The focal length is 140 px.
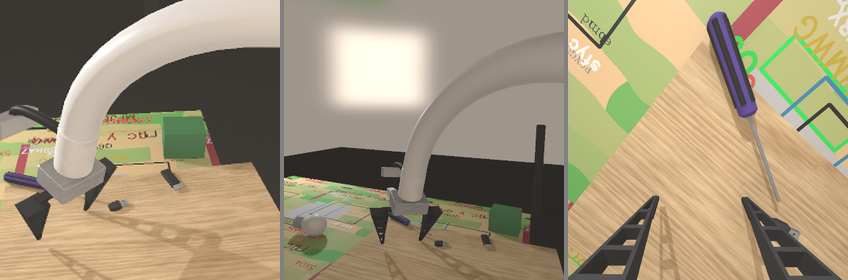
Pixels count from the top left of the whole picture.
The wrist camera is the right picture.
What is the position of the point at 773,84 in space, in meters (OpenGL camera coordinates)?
(0.054, 0.046, -0.125)

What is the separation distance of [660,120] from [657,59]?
53 millimetres

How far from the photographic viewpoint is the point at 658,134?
5.10 inches

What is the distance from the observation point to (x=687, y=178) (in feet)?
0.452

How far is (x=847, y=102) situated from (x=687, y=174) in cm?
15.1

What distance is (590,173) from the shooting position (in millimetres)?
135

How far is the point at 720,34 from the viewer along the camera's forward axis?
0.102 meters

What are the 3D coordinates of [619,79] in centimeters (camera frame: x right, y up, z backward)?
(-8.2, 5.6, -12.0)

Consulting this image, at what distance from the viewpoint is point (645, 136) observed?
0.425 ft

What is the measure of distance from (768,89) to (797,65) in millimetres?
28

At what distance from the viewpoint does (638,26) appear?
0.114 m

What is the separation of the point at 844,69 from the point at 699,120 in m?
0.123

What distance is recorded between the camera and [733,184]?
0.140 m

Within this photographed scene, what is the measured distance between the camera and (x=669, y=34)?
0.116 metres
